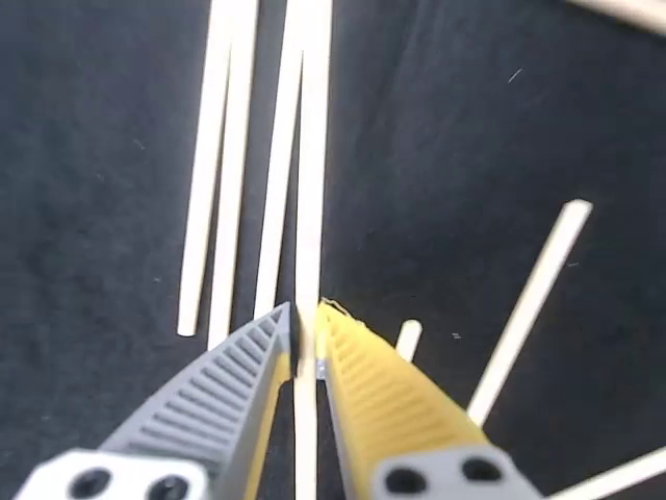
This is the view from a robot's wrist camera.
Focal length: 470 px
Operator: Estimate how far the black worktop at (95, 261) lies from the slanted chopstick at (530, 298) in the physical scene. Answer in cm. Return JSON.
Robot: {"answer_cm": 13.4}
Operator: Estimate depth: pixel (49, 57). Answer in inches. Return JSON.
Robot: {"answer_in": 5.1}
